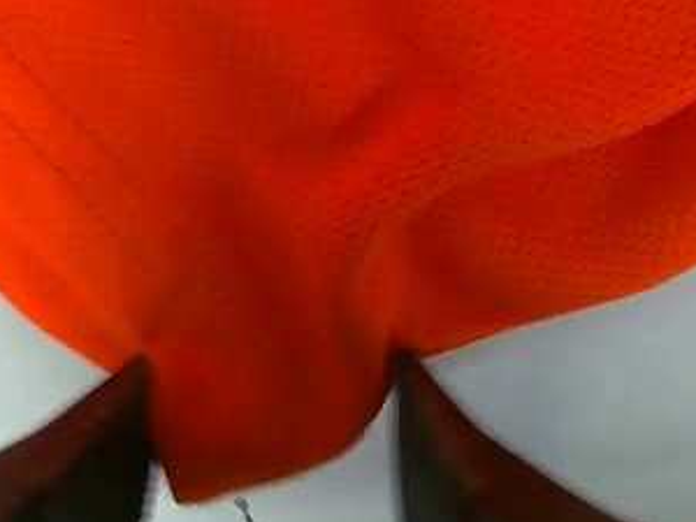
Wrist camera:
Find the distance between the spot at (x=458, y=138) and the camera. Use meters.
approx. 0.123 m
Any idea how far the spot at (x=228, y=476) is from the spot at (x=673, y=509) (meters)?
approx. 0.083 m
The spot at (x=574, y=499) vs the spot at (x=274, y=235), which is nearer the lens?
the spot at (x=574, y=499)
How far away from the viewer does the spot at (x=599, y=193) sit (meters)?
approx. 0.129 m
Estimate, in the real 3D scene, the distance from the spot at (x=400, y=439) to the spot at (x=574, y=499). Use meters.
approx. 0.053 m
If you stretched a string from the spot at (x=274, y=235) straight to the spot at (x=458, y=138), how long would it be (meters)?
approx. 0.030 m
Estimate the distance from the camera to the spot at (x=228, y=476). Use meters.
approx. 0.153 m
